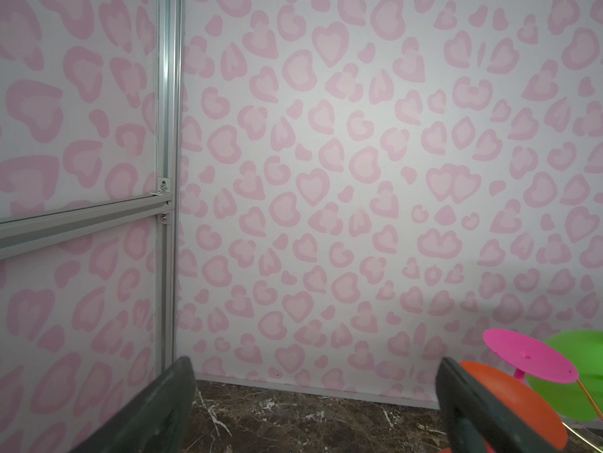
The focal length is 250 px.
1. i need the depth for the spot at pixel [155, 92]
Roughly 488 mm
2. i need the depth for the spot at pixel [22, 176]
Roughly 295 mm
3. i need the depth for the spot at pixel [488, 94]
Roughly 506 mm
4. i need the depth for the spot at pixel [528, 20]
Roughly 477 mm
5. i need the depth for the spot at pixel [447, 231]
Roughly 558 mm
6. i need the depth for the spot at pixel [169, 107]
Roughly 497 mm
